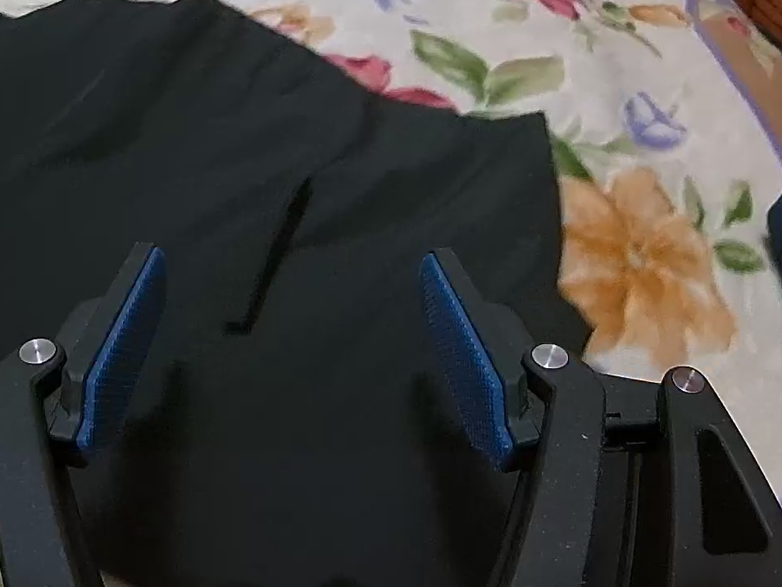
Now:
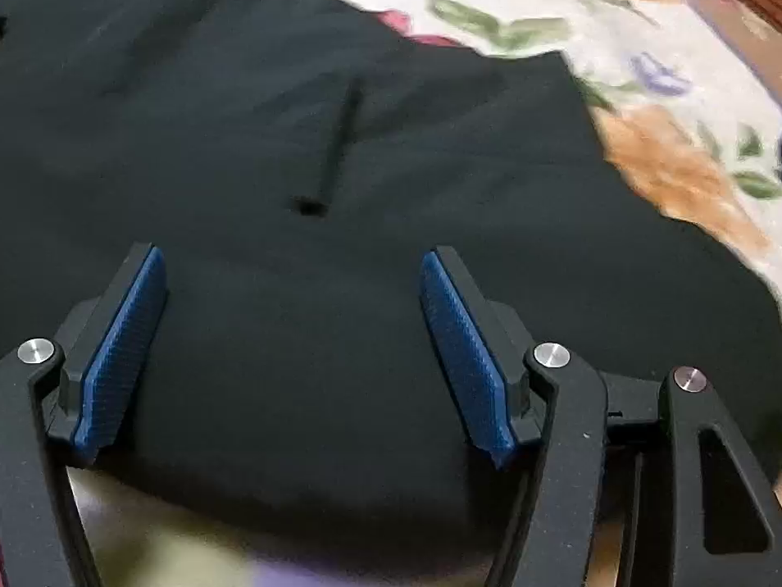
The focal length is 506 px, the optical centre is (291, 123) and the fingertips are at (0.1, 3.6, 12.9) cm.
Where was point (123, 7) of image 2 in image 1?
[83, 89]
